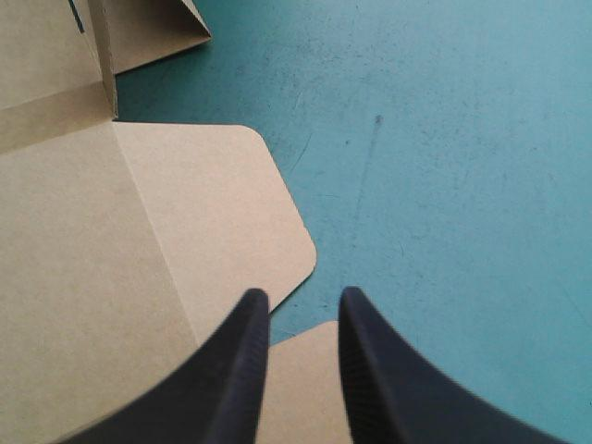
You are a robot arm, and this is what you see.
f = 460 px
Depth-wise, the surface at (321, 111) exceeds the surface at (306, 413) by 11.9cm.
Comparing how far the surface at (493, 232) and the surface at (582, 386) are from the camera, the farther is the surface at (493, 232).
The surface at (558, 250) sits 34.4cm from the camera.
The direct distance between the surface at (493, 232) and the surface at (175, 230) works out to 23.5cm.
